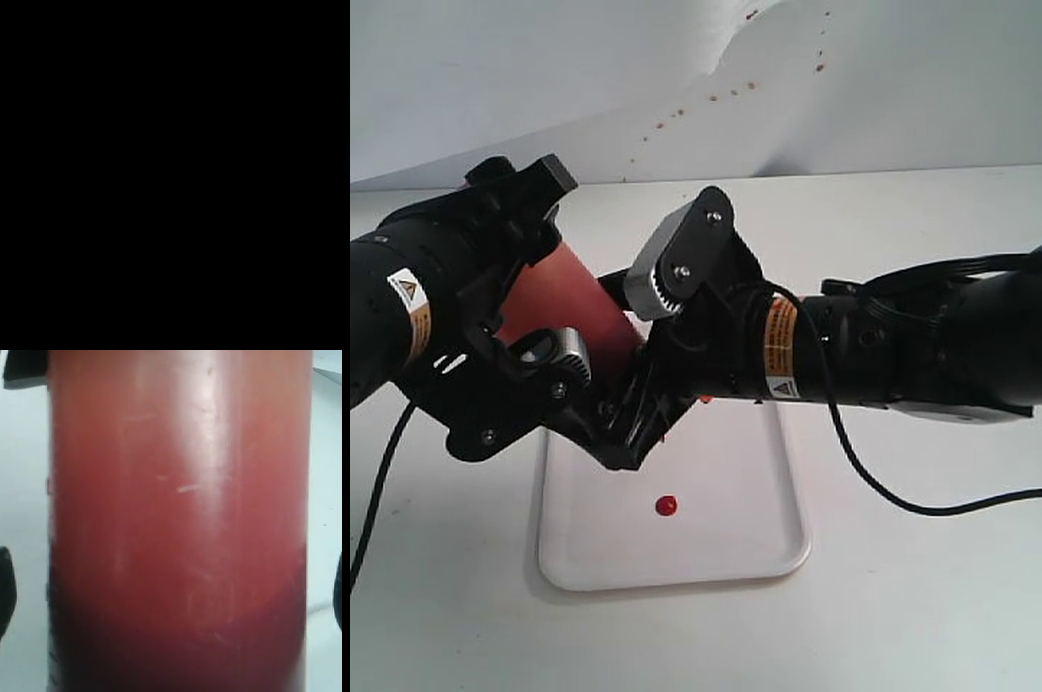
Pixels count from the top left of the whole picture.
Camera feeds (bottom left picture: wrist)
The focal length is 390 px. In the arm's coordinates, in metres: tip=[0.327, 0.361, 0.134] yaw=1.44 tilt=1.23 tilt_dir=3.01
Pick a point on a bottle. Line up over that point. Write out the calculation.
Bottle: pixel (180, 493)
Where the gripper would land: (173, 595)
Error right in the picture ≈ 0.000 m
Error up in the picture ≈ -0.011 m, after correcting for the viewing angle (in raw pixels, the point is above the landing spot)
Picture right, in the arm's axes = (cos(yaw), sin(yaw)) = (cos(1.44), sin(1.44)) = (0.130, 0.991)
Picture up, in the arm's axes = (-sin(yaw), cos(yaw)) = (-0.991, 0.130)
Move = error right × picture right + error up × picture up = 0.000 × (0.130, 0.991) + (-0.011) × (-0.991, 0.130) = (0.011, -0.001) m
Goal = tip + move = (0.327, 0.361) + (0.011, -0.001) = (0.338, 0.360) m
Length of the move = √(0.011² + (-0.001)²) = 0.011 m
Already lined up (within 0.02 m)? 0.011 < 0.02, so yes
